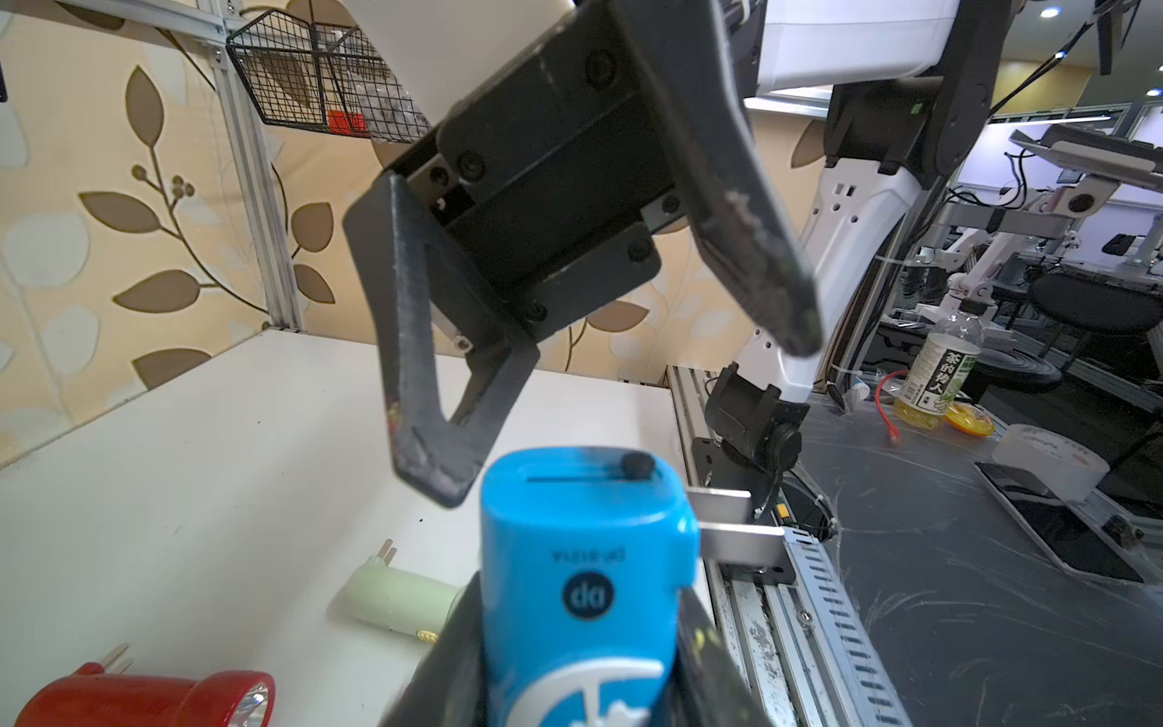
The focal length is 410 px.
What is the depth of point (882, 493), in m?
0.502
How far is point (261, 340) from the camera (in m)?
0.669
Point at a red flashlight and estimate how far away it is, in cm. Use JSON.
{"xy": [200, 705], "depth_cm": 23.4}
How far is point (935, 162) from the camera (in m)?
0.310
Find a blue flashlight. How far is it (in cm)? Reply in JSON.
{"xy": [587, 516], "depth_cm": 6.4}
